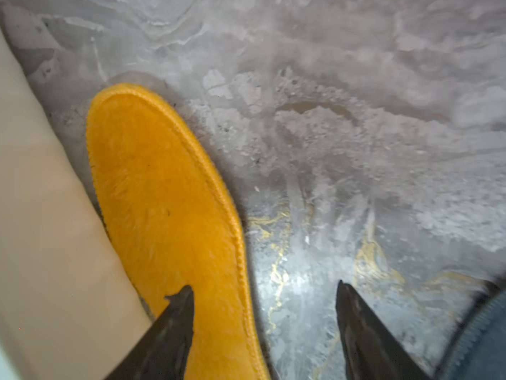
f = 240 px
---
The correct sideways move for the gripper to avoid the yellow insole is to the right.
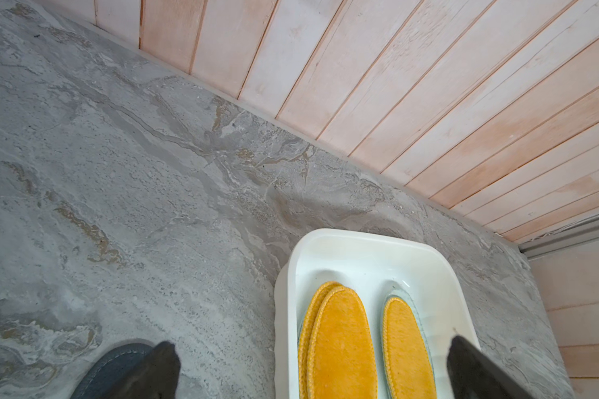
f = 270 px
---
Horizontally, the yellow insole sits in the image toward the right.
